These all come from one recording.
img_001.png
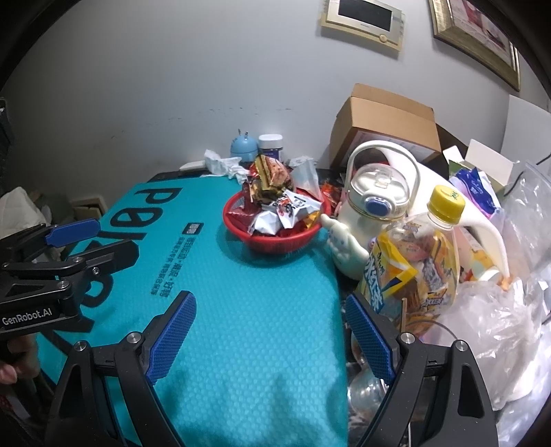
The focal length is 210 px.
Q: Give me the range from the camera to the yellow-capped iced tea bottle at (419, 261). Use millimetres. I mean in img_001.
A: From the look of it, the yellow-capped iced tea bottle at (419, 261) is 128 mm from the camera.
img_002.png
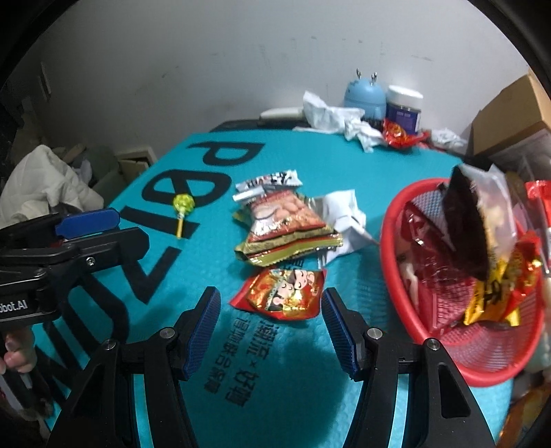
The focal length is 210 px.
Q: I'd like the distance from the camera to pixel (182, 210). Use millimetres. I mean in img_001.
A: Relative to the camera, pixel (182, 210) sits at a depth of 464 mm.
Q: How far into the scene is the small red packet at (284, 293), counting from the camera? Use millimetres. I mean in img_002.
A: The small red packet at (284, 293) has a depth from the camera of 143 mm.
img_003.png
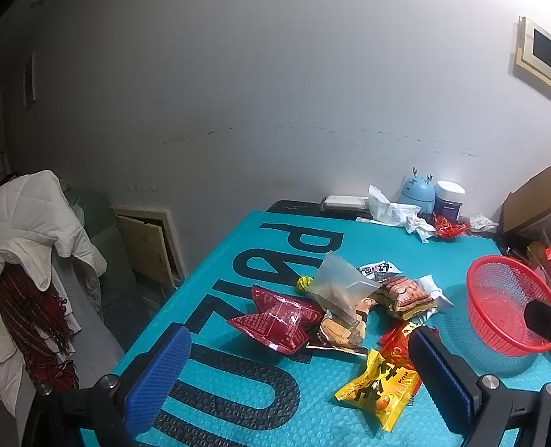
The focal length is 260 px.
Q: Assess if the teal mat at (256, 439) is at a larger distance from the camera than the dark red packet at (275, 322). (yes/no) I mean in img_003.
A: No
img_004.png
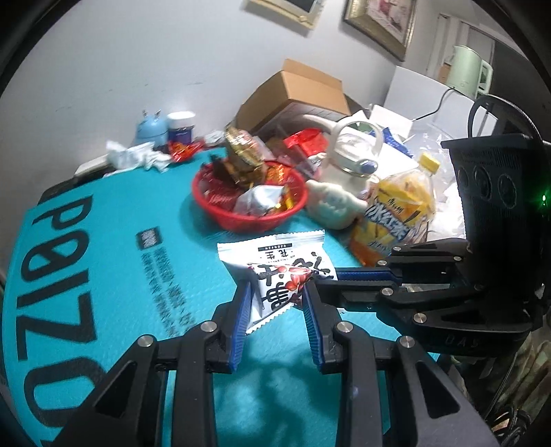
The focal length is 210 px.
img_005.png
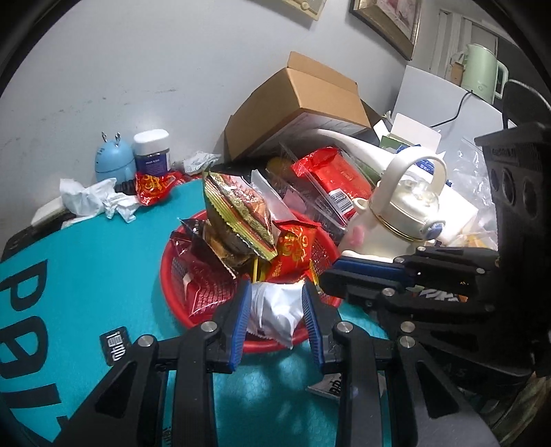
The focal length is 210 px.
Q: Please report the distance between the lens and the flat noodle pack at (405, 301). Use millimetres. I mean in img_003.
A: The flat noodle pack at (405, 301) is at a depth of 279 mm.
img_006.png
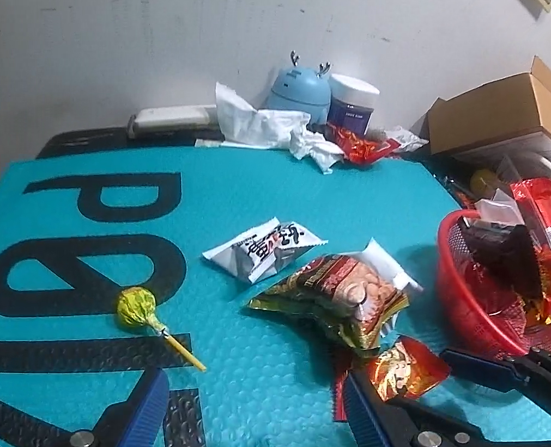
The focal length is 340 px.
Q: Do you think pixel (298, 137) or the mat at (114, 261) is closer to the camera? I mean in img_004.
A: Looking at pixel (298, 137) and the mat at (114, 261), the camera sits closer to the mat at (114, 261).
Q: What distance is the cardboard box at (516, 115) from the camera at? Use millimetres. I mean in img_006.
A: The cardboard box at (516, 115) sits 365 mm from the camera.
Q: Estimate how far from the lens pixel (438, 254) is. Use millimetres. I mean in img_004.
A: From the lens, pixel (438, 254) is about 126 mm away.
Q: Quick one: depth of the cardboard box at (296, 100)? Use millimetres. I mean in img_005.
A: The cardboard box at (296, 100) appears at a camera distance of 269 mm.
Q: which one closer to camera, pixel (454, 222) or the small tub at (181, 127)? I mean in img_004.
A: Measured from the camera, the closer of pixel (454, 222) and the small tub at (181, 127) is pixel (454, 222).
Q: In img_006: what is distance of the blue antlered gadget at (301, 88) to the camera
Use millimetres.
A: The camera sees the blue antlered gadget at (301, 88) at a depth of 417 mm.
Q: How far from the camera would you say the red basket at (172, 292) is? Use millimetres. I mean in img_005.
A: The photo places the red basket at (172, 292) at a depth of 161 mm.
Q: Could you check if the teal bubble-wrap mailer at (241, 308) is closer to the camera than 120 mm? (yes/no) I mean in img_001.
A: No
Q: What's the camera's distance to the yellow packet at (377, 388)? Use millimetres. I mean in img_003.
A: The distance from the camera to the yellow packet at (377, 388) is 192 mm.
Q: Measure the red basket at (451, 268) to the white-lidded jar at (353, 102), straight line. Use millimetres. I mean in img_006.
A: The direct distance between the red basket at (451, 268) and the white-lidded jar at (353, 102) works out to 303 mm.
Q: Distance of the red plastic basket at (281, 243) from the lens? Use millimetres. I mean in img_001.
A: The photo places the red plastic basket at (281, 243) at a depth of 293 mm.
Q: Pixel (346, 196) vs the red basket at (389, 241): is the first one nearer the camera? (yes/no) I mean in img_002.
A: No
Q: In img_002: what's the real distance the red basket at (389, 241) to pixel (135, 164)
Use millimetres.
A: The distance of the red basket at (389, 241) from pixel (135, 164) is about 1041 mm.
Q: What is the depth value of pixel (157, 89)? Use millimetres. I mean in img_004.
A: Pixel (157, 89) appears at a camera distance of 379 mm.
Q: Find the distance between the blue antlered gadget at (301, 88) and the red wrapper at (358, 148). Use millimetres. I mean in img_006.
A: Between the blue antlered gadget at (301, 88) and the red wrapper at (358, 148), the distance is 107 mm.
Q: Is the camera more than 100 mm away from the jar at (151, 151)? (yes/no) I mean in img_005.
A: Yes
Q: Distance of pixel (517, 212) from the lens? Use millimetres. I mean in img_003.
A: Seen from the camera, pixel (517, 212) lies at a depth of 411 mm.
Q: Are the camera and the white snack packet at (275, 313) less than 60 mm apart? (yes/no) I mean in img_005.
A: No
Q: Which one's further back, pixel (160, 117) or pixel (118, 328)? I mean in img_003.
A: Of pixel (160, 117) and pixel (118, 328), the one sitting further away is pixel (118, 328).
